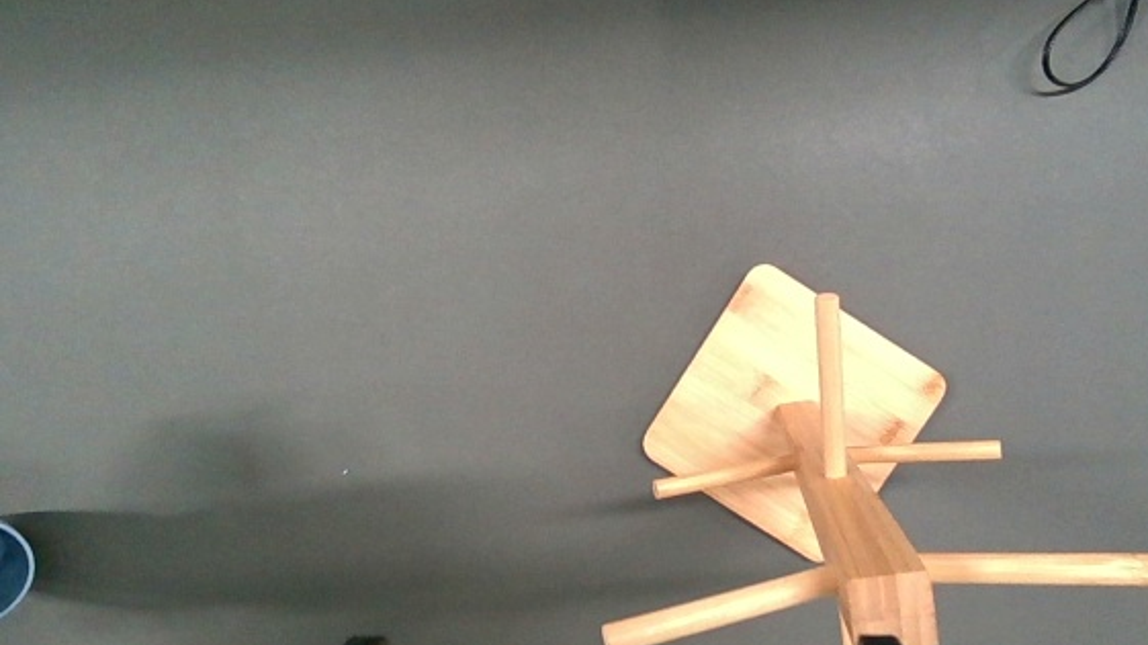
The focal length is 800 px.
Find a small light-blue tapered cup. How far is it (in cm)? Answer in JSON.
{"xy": [15, 553], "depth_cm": 60.4}
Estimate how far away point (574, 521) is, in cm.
59.4
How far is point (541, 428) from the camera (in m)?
0.59
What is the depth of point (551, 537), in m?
0.60
